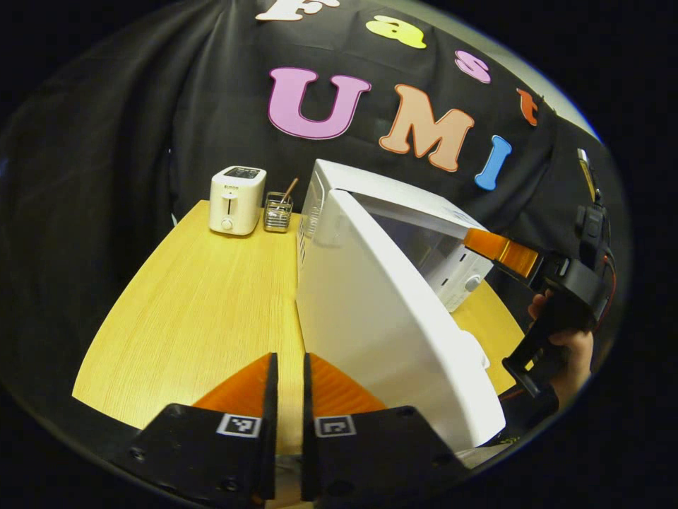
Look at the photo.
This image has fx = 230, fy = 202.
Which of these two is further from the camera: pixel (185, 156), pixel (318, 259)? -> Pixel (185, 156).
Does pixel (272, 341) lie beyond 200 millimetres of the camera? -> Yep.
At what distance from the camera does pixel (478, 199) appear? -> 823 millimetres.
